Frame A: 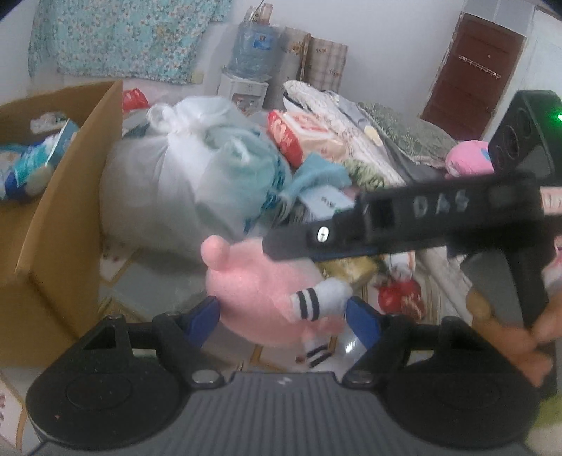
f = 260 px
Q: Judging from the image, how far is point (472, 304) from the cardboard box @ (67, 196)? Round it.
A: approx. 0.27 meters
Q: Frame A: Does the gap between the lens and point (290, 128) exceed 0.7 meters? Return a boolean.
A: false
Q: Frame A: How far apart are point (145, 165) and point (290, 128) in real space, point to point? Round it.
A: approx. 0.30 meters
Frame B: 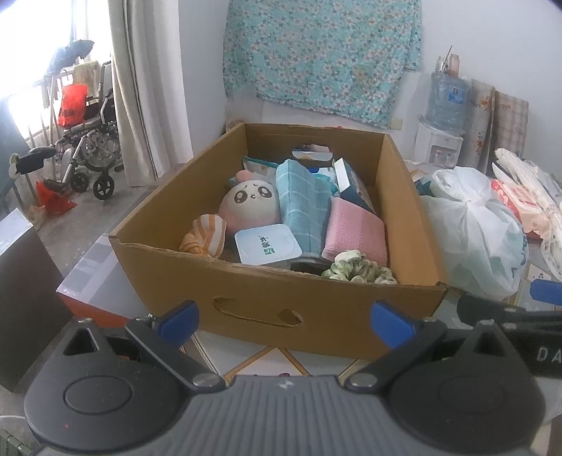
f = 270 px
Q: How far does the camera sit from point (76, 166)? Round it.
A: approx. 1.19 meters
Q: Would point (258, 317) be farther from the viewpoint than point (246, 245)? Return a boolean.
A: false
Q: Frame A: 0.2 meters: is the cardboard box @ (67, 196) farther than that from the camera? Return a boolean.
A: false
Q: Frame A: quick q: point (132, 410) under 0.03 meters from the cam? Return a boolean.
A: false
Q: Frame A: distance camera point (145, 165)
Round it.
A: approx. 0.21 meters
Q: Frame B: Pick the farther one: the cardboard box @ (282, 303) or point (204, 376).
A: the cardboard box @ (282, 303)
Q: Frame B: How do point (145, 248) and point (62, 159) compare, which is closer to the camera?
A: point (145, 248)
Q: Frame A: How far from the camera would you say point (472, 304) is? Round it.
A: approx. 0.13 meters
